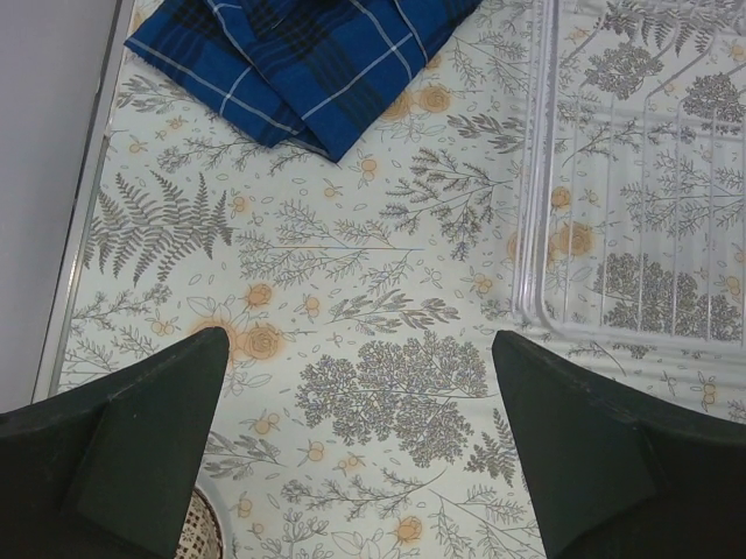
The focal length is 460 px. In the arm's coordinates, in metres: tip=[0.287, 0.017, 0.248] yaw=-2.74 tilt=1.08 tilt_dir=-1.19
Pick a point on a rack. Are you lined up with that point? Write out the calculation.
Rack: pixel (634, 176)
Spot straight below the gripper: (350, 362)
Error right in the image ≈ 0.253 m
Error up in the image ≈ 0.165 m
Image right, in the arm's axes = (cos(yaw), sin(yaw)) = (cos(-2.74), sin(-2.74)) = (-0.920, -0.391)
Image up, in the arm's axes = (-sin(yaw), cos(yaw)) = (0.391, -0.920)
Move = error right · image right + error up · image up = 0.253 · (-0.920, -0.391) + 0.165 · (0.391, -0.920) = (-0.168, -0.251) m
Goal = tip + move = (0.287, 0.017) + (-0.168, -0.251) = (0.119, -0.234) m
Distance to move = √((-0.168)² + (-0.251)²) = 0.302 m
Lined up (within 0.02 m)? 0.302 ≥ 0.02, so no
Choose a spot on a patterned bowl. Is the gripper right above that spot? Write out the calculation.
Patterned bowl: pixel (216, 531)
Spot straight below the gripper: (350, 362)
Error right in the image ≈ -0.085 m
Error up in the image ≈ -0.110 m
Image right, in the arm's axes = (cos(yaw), sin(yaw)) = (cos(-2.74), sin(-2.74)) = (-0.920, -0.391)
Image up, in the arm's axes = (-sin(yaw), cos(yaw)) = (0.391, -0.920)
Move = error right · image right + error up · image up = -0.085 · (-0.920, -0.391) + (-0.110) · (0.391, -0.920) = (0.035, 0.134) m
Goal = tip + move = (0.287, 0.017) + (0.035, 0.134) = (0.322, 0.151) m
Distance to move = √(0.035² + 0.134²) = 0.138 m
Lined up (within 0.02 m)? 0.138 ≥ 0.02, so no
